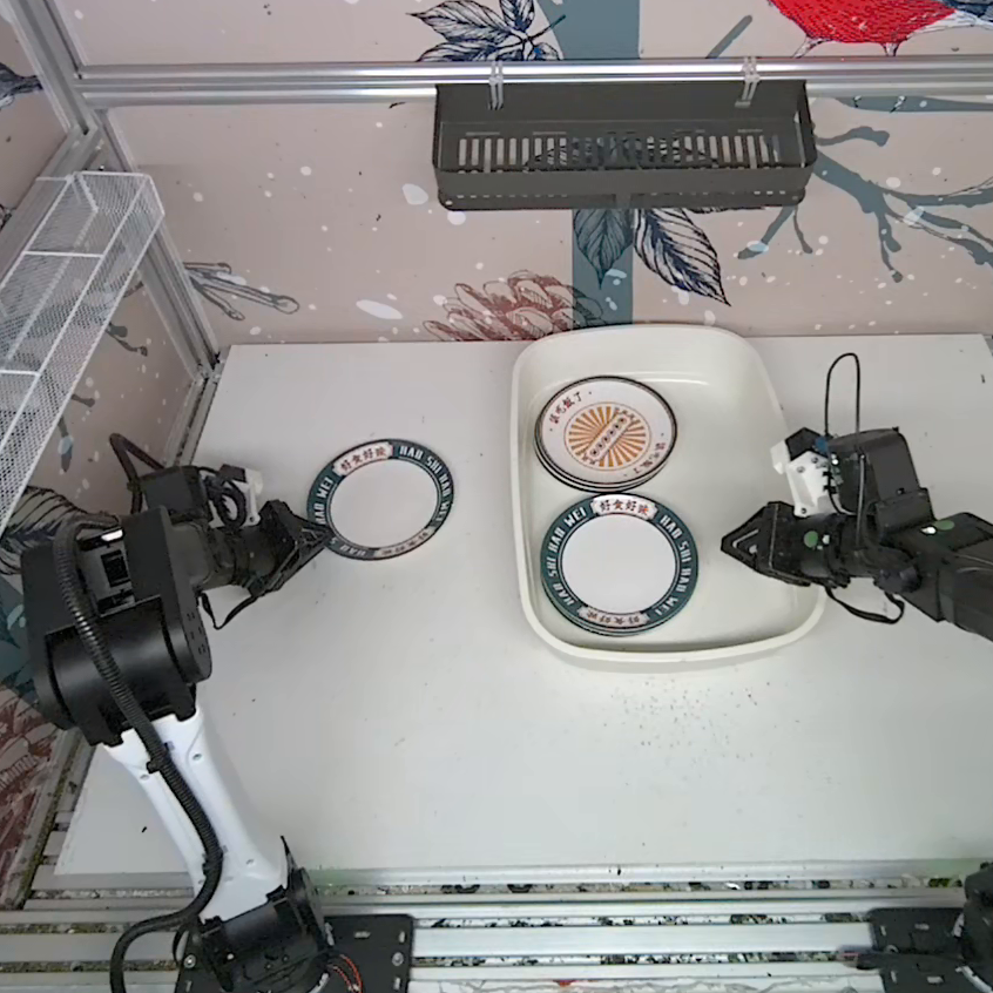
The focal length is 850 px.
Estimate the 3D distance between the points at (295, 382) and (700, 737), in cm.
73.2
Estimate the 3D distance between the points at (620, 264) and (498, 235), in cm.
17.2
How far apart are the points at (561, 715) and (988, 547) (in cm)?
46.8
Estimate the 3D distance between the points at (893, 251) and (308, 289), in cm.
81.5
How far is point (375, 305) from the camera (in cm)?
123.3
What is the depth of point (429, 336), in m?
1.270
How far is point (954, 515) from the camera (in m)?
0.674
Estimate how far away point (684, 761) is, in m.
0.865
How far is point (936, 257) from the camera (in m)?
1.170
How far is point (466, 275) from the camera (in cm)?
118.7
